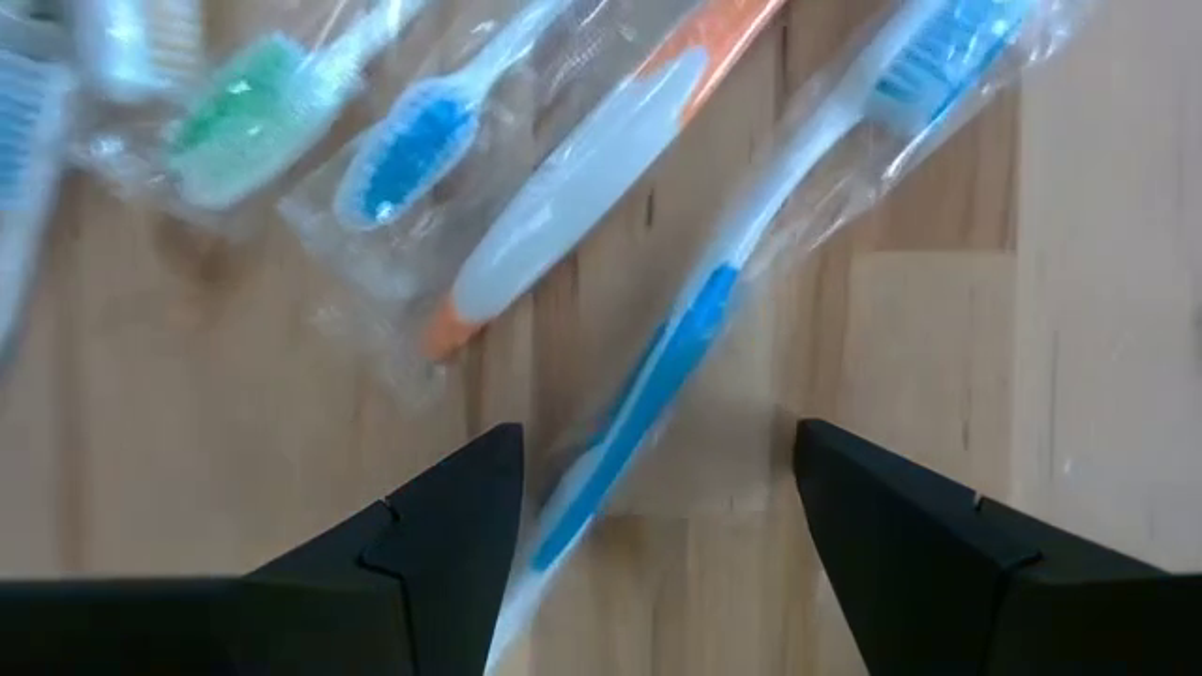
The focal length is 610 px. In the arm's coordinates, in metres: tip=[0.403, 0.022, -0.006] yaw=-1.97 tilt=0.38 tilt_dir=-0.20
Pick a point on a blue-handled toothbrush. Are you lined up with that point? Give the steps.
Blue-handled toothbrush: pixel (647, 406)
Where the gripper would land: (671, 440)
Error right in the picture ~ -0.004 m
Error up in the picture ~ 0.007 m
Picture right, in the arm's axes = (cos(yaw), sin(yaw)) = (cos(-1.97), sin(-1.97)) = (-0.389, -0.921)
Picture up, in the arm's axes = (-sin(yaw), cos(yaw)) = (0.921, -0.389)
Move = error right * picture right + error up * picture up = -0.004 * (-0.389, -0.921) + 0.007 * (0.921, -0.389) = (0.008, 0.001) m
Target = tip + move = (0.403, 0.022) + (0.008, 0.001) = (0.411, 0.023) m
Distance to move = sqrt(0.008**2 + 0.001**2) = 0.008 m
Lined up (within 0.02 m)? 0.008 < 0.02, so yes
